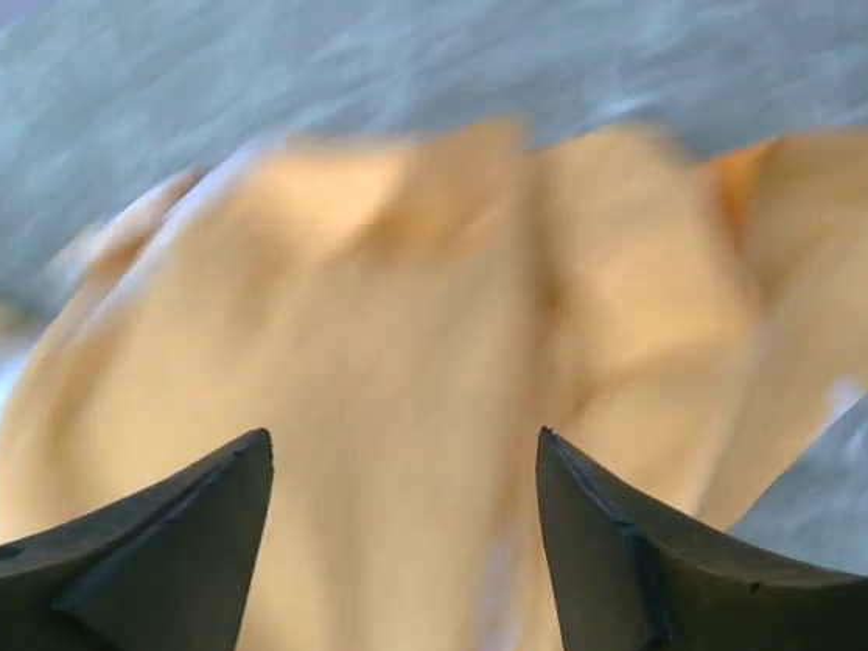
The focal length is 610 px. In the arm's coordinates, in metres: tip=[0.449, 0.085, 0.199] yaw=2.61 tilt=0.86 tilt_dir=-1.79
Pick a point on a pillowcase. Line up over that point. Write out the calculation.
Pillowcase: at (411, 310)
Where the gripper would land: (494, 402)
Gap right in the image ≈ -0.037 m
Gap up in the image ≈ 0.037 m
Image right, in the arm's axes = (cos(yaw), sin(yaw)) = (cos(2.61), sin(2.61)) = (-0.862, 0.507)
Image up, in the arm's axes = (-sin(yaw), cos(yaw)) = (-0.507, -0.862)
Move = gap right × image right + gap up × image up = -0.037 × (-0.862, 0.507) + 0.037 × (-0.507, -0.862) = (0.013, -0.051) m
Target = tip + move = (0.449, 0.085) + (0.013, -0.051) = (0.462, 0.034) m
Distance to move = √(0.013² + (-0.051)²) = 0.053 m
Already lined up (within 0.02 m)? 0.053 ≥ 0.02, so no
